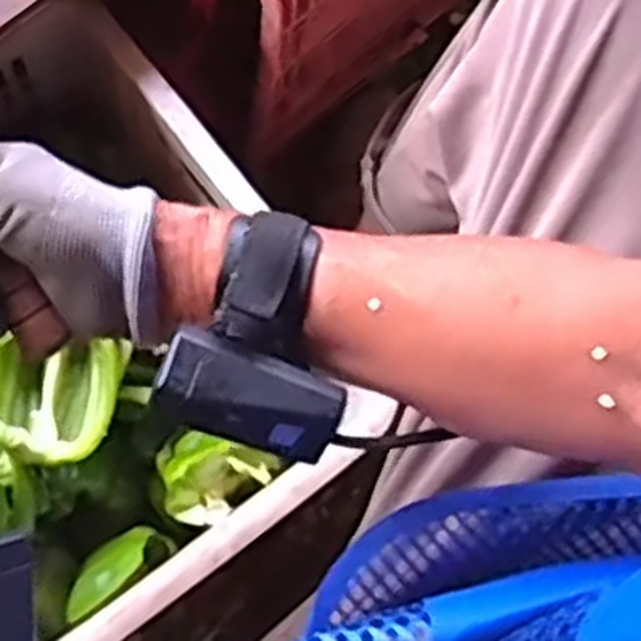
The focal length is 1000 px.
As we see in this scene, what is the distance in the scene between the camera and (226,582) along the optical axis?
836mm

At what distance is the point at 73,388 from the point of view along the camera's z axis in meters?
0.62

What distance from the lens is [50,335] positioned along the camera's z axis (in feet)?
1.37

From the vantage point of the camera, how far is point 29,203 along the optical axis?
383mm

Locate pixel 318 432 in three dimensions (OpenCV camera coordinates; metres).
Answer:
(-0.002, 0.041, 0.387)

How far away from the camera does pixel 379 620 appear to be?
1.262 ft

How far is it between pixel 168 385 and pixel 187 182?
32.7cm

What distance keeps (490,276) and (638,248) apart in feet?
0.47

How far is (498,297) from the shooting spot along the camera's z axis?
380mm

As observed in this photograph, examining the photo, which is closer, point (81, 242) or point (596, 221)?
point (81, 242)

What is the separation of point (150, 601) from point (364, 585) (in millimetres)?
165

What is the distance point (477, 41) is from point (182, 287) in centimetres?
25.0

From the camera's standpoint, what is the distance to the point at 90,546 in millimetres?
658

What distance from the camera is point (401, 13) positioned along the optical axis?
0.84m

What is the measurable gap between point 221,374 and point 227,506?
271 millimetres

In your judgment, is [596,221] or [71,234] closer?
[71,234]

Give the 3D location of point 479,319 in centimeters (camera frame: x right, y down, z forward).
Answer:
(5.7, -0.1, 38.1)

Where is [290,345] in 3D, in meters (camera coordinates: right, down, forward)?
(-0.012, 0.009, 0.394)

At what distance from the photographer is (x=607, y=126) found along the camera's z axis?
488mm

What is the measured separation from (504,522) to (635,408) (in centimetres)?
10.2
